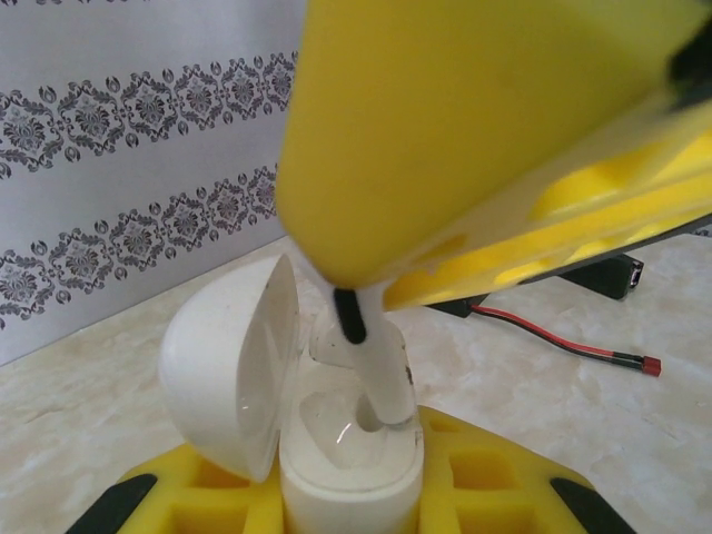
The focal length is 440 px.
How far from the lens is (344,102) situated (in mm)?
38

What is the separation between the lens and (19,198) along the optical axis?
406 millimetres

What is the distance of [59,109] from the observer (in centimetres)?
41.1

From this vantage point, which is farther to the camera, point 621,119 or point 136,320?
point 136,320

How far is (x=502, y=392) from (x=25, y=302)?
0.450 m

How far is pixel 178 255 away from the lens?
1.741 feet

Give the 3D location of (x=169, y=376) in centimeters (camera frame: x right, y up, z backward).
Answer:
(-2.3, -1.3, -5.5)

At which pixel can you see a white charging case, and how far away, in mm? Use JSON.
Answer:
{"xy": [350, 456], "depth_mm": 58}

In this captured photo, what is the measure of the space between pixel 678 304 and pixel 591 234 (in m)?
0.416

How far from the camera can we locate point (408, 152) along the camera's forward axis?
0.116ft

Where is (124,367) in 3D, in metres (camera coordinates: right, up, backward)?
(-0.207, -0.089, -0.400)

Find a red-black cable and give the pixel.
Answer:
[556, 338]

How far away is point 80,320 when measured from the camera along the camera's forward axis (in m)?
0.468

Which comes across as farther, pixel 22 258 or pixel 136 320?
pixel 136 320

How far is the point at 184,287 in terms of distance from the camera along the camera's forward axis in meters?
0.531

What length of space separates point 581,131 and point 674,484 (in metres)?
0.301

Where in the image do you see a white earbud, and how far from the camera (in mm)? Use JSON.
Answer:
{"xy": [376, 362], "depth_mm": 57}

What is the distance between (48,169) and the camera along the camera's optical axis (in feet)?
1.369

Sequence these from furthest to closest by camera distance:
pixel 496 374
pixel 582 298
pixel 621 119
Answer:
pixel 582 298 > pixel 496 374 > pixel 621 119

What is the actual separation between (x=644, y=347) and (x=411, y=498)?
36.5 centimetres
